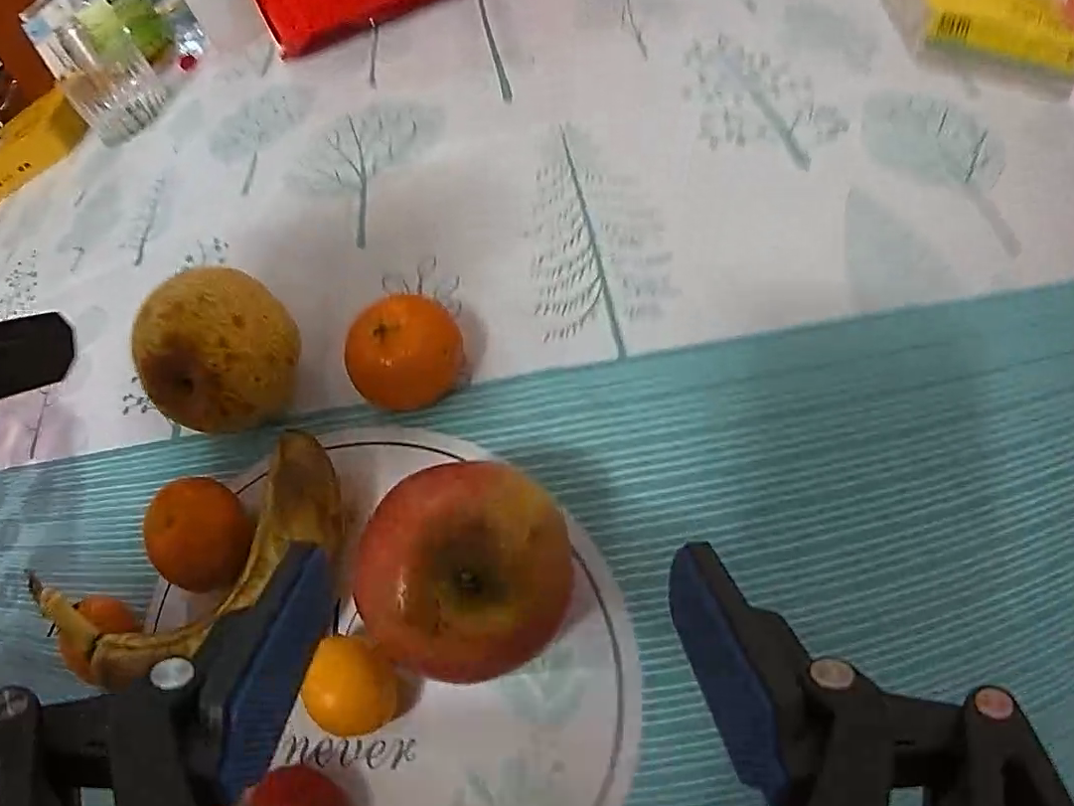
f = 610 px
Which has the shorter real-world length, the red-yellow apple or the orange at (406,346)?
orange
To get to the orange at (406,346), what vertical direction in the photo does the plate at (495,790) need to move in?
up
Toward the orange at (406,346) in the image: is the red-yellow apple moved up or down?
up
